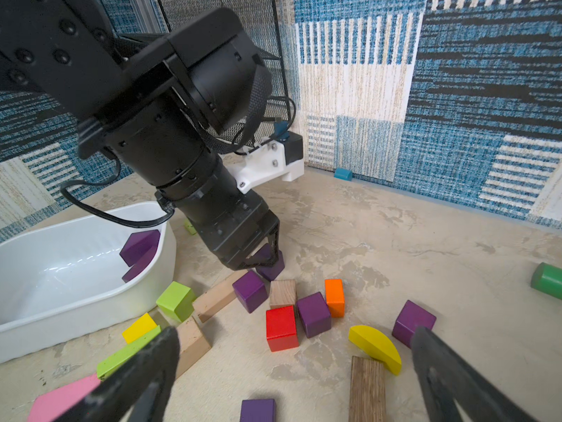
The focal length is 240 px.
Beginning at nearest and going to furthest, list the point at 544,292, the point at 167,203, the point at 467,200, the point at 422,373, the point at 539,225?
1. the point at 422,373
2. the point at 167,203
3. the point at 544,292
4. the point at 539,225
5. the point at 467,200

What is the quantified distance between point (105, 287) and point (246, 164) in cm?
28.2

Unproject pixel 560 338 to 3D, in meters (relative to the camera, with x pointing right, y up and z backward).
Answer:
(0.281, -0.119, -0.220)

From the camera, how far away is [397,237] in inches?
13.64

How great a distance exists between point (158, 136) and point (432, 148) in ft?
1.355

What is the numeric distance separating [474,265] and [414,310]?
133 millimetres

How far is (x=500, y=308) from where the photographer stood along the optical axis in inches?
9.83

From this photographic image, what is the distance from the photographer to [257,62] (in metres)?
0.177

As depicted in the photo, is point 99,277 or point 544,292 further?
point 99,277

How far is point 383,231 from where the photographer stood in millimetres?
359

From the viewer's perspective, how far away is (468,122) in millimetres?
343

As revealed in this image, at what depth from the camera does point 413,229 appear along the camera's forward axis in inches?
13.88

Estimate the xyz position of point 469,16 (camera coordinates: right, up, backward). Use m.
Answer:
(0.244, 0.234, -0.288)

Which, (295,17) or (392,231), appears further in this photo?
(295,17)

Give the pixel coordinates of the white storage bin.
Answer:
(54,303)

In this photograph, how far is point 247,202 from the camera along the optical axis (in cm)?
23.3

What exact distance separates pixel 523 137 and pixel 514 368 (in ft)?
0.937

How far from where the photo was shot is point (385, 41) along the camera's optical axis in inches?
14.01
